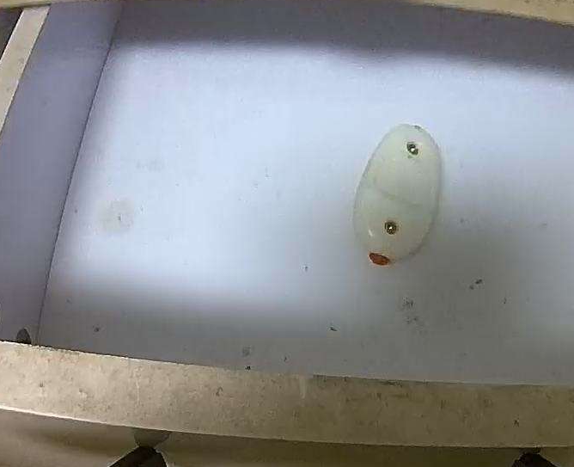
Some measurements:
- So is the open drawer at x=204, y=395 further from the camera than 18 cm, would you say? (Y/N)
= N
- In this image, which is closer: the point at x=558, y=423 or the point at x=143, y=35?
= point at x=558, y=423
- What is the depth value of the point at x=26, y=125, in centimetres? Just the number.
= 22.2
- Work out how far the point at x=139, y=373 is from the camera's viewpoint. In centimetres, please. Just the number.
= 12.4
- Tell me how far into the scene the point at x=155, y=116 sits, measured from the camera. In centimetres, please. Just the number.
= 28.6
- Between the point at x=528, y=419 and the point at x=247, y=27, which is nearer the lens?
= point at x=528, y=419
